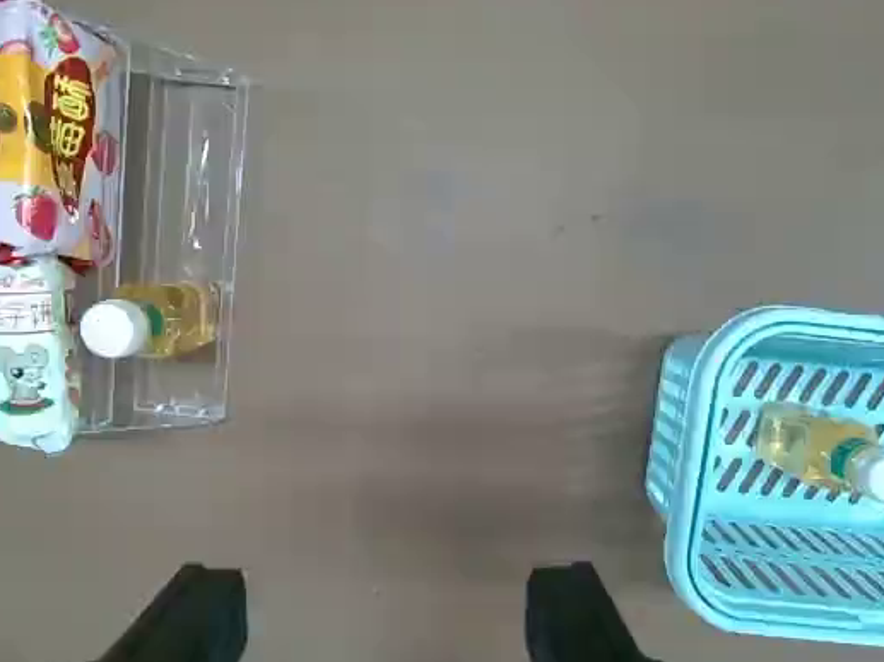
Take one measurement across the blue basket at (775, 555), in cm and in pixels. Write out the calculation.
Real size: about 22.9 cm
Opposite edges: (803, 637), (833, 313)
Apparent size = sqrt((833 - 803)^2 + (637 - 313)^2) = 325 px
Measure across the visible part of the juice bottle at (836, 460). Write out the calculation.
Real size: about 5.9 cm
Opposite edges: (829, 487), (848, 419)
Apparent size = sqrt((848 - 829)^2 + (487 - 419)^2) = 71 px
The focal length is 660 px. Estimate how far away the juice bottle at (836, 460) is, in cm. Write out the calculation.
Depth = focal length * real size / apparent size = 660 * 5.9 / 71 = 54.8 cm
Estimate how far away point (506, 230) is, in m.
0.609
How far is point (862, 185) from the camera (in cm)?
60.4
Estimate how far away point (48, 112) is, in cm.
44.7
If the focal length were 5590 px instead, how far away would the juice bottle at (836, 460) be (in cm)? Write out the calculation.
Depth = focal length * real size / apparent size = 5590 * 5.9 / 71 = 464.5 cm
